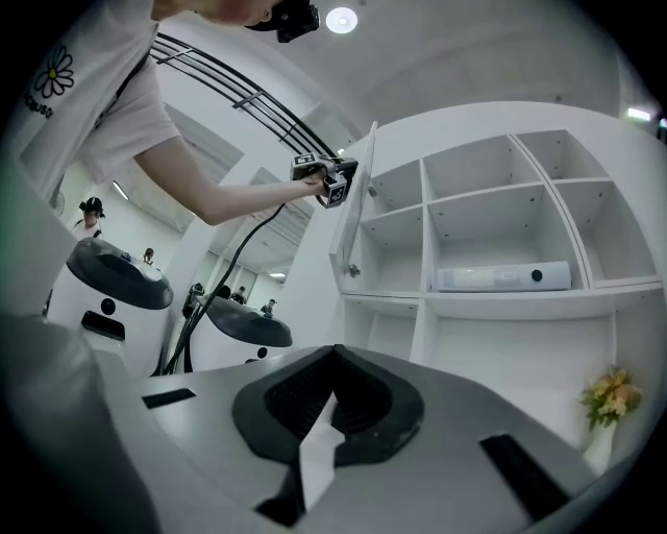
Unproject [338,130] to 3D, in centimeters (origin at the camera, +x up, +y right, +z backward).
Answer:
(308.5, 6.6, -287.4)

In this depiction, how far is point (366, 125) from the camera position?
9.298 ft

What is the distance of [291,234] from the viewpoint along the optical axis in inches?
112.67

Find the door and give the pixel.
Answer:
(352, 214)

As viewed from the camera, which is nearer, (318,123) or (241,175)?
(241,175)

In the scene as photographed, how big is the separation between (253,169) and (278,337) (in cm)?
150.7

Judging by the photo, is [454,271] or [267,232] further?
[267,232]

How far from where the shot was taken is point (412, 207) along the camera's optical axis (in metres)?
0.498

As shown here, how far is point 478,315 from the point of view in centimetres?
36.3

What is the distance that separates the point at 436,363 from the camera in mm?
437

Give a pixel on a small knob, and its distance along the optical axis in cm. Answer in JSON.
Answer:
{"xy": [354, 271], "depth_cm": 58.8}

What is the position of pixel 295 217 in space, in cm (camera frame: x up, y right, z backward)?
(80.0, -62.3, -236.4)

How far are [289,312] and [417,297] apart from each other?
102.0 cm

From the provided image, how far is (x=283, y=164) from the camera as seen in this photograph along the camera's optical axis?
4.942ft

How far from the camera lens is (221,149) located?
1198 mm

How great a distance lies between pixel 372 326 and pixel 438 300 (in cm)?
35.6

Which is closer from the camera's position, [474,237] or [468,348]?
[468,348]

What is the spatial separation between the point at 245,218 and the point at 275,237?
71.7 centimetres

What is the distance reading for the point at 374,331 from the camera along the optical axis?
0.636 meters
